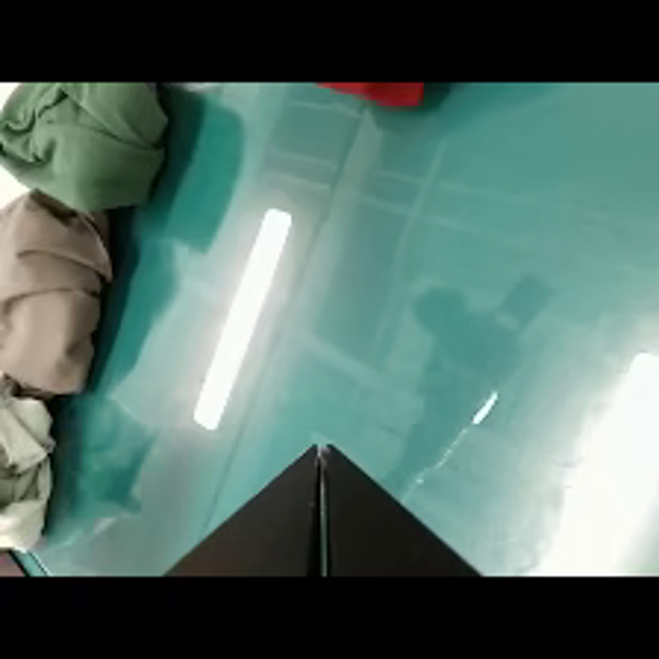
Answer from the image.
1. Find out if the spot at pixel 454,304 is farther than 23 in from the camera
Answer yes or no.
No.
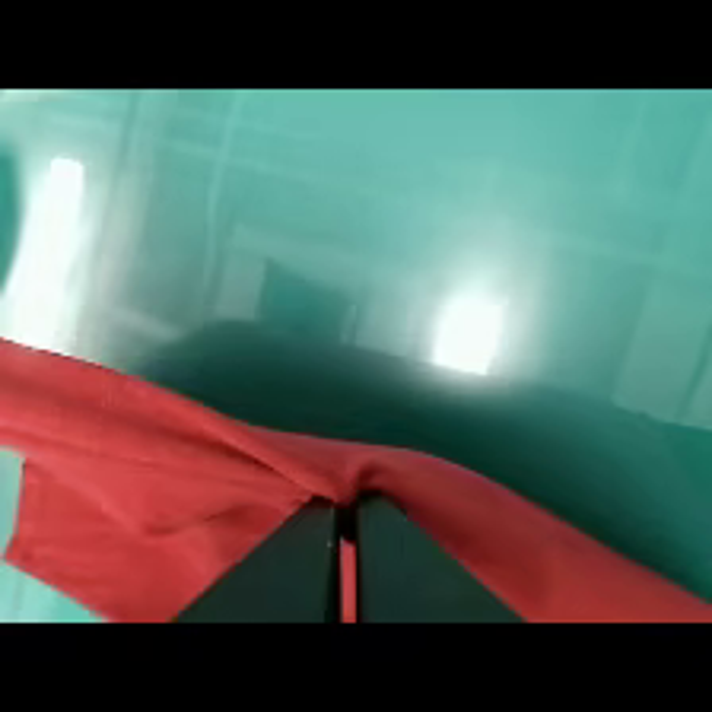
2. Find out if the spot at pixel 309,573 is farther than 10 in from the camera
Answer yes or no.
No.
